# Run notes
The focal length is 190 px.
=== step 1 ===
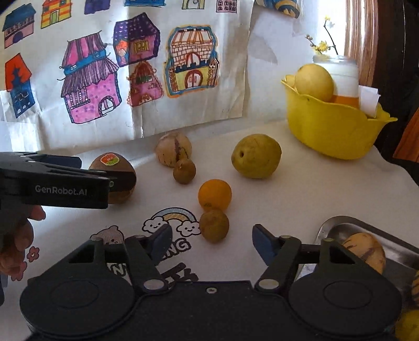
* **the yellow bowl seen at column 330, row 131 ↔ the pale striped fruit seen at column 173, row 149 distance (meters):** 0.214
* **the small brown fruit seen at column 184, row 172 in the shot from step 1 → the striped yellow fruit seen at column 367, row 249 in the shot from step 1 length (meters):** 0.196
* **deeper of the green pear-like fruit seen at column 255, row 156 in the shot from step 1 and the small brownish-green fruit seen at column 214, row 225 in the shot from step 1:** green pear-like fruit
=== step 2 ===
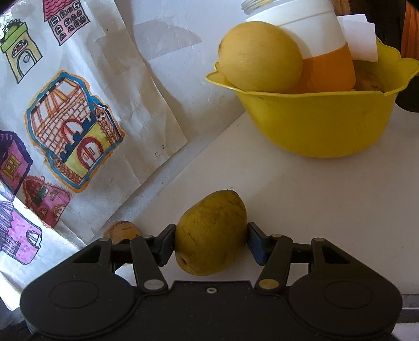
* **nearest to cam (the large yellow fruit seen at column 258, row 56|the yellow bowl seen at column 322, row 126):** large yellow fruit
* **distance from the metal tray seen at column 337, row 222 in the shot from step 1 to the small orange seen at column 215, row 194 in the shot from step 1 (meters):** 0.129
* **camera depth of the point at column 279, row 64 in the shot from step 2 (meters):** 0.096
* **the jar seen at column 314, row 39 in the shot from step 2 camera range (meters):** 0.102
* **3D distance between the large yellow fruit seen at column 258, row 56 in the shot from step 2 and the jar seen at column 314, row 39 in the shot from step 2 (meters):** 0.059
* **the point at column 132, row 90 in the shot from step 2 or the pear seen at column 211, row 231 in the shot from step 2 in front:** pear seen at column 211, row 231 in the shot from step 2
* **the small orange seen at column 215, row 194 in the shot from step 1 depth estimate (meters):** 0.180
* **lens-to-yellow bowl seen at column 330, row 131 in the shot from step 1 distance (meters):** 0.230
